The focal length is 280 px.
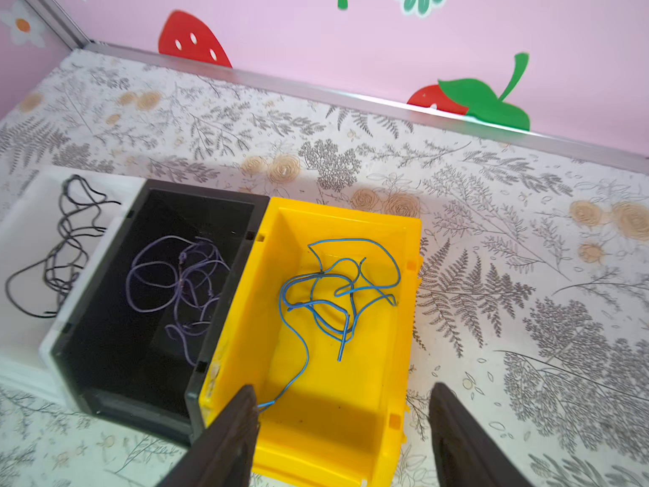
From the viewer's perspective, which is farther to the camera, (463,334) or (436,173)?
(436,173)

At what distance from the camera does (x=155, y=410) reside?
0.712ft

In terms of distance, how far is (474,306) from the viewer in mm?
244

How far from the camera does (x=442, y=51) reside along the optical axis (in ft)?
0.974

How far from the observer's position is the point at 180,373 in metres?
0.266

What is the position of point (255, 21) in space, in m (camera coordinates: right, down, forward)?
(-0.089, -0.274, 0.375)

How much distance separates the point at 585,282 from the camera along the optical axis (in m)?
0.234

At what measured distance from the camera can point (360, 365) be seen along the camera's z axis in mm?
241

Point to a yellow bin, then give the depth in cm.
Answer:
(328, 422), 22.9 cm

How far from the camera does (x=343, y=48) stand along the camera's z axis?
0.347 m

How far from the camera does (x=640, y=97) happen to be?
24.6cm

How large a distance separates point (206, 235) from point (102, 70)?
0.409m

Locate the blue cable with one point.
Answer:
(319,302)

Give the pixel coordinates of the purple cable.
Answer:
[180, 282]

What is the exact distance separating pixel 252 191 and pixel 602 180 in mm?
372

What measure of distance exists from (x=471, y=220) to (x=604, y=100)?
0.570 feet

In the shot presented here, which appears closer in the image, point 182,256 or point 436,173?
point 182,256

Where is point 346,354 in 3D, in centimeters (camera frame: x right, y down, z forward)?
(2.0, 9.0, 24.6)

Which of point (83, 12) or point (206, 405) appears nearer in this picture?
point (206, 405)

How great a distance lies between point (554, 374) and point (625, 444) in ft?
0.180
